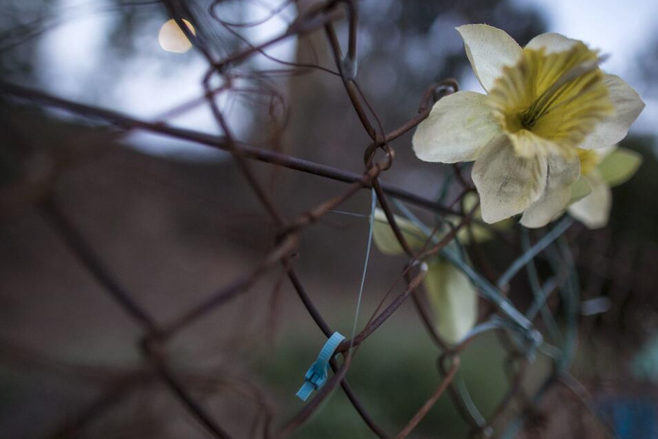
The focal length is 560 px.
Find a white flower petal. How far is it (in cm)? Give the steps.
Pixel: (507, 180)
Endpoints: (502, 219), (509, 140)
Apparent size = sqrt((509 - 502)^2 + (219 - 140)^2) = 79 px
True size: about 2.9 cm
Distance from the camera = focal length * true size / apparent size = 560 * 2.9 / 79 = 20.6 cm
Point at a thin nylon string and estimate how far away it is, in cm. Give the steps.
Pixel: (366, 262)
Endpoints: (350, 348), (375, 191)
Apparent size = sqrt((375 - 350)^2 + (348 - 191)^2) = 159 px
True size: about 5.9 cm
Distance from the camera = focal length * true size / apparent size = 560 * 5.9 / 159 = 20.8 cm
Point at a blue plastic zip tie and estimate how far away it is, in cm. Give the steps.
Pixel: (320, 367)
Endpoints: (301, 399), (338, 332)
Apparent size = sqrt((338 - 301)^2 + (399 - 332)^2) = 77 px
True size: about 2.5 cm
Distance from the camera = focal length * true size / apparent size = 560 * 2.5 / 77 = 18.2 cm
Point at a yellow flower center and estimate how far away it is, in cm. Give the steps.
Pixel: (551, 98)
Endpoints: (502, 123), (601, 73)
Apparent size = sqrt((601 - 502)^2 + (123 - 73)^2) = 111 px
True size: about 4.0 cm
Distance from the camera = focal length * true size / apparent size = 560 * 4.0 / 111 = 20.2 cm
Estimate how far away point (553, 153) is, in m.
0.20
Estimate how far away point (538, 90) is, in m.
0.21
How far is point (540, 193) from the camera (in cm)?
20.1
